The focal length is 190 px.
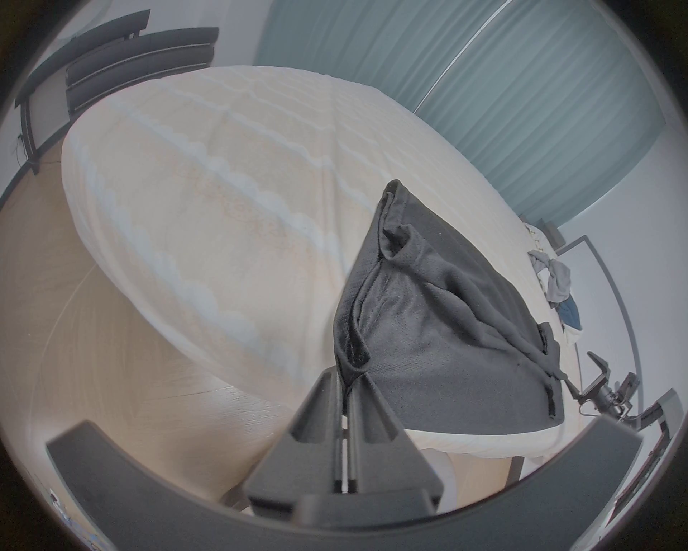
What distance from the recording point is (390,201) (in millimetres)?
171

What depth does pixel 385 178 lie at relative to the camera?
21.0 cm

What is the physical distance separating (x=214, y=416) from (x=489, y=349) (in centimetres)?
56.7

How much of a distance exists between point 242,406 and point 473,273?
0.557 metres

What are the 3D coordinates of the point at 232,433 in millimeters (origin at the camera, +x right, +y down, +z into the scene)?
(-274, 389, 329)

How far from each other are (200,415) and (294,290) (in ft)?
1.663

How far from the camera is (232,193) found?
0.353 feet

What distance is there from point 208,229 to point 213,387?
0.475m

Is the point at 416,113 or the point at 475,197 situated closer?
the point at 475,197

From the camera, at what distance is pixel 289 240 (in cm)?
11.3

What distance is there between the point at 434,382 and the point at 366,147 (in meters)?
0.293

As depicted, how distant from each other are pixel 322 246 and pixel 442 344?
0.118 m

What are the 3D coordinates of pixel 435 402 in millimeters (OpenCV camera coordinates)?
(71, 97, 117)

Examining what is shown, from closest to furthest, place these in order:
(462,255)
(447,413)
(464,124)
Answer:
(447,413), (462,255), (464,124)

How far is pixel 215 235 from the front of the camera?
0.303 feet

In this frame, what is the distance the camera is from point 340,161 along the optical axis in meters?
0.183

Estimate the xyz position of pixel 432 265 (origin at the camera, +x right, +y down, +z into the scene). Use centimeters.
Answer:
(7.3, -0.8, 14.2)

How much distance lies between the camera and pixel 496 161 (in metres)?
1.052

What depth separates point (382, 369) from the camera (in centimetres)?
10.5

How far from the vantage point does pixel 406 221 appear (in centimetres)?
16.6

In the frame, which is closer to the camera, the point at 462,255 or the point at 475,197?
the point at 462,255

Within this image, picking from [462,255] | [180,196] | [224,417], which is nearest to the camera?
[180,196]

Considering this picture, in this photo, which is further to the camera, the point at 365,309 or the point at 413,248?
the point at 413,248
